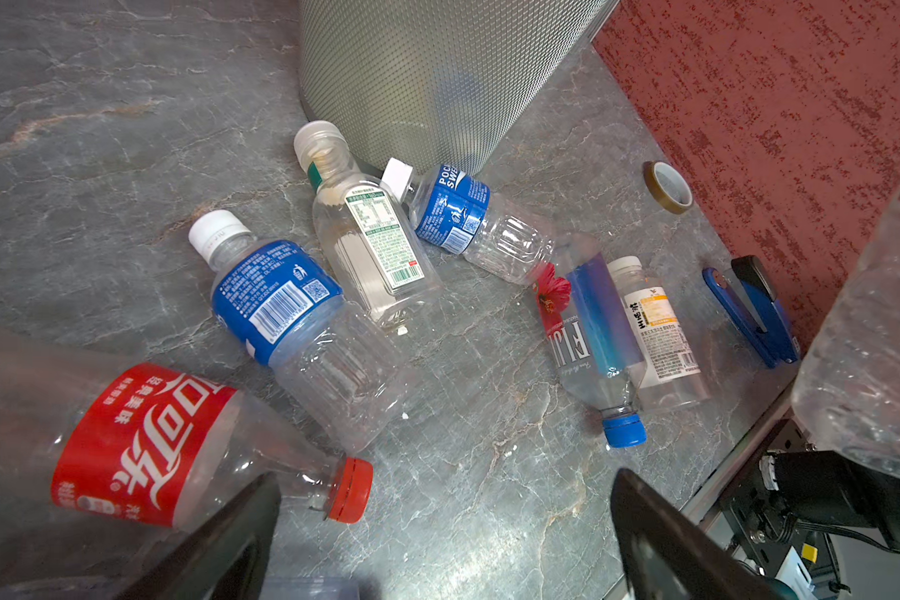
Input: State whether the red-capped cola bottle at (176, 446) appears left or right of the gripper.
A) left B) right
Output: A
Input: How far forward must the end effector still travel before its fingertips draw even with the red-capped cola bottle at (176, 446)?
A) 43 mm B) 21 mm
Output: A
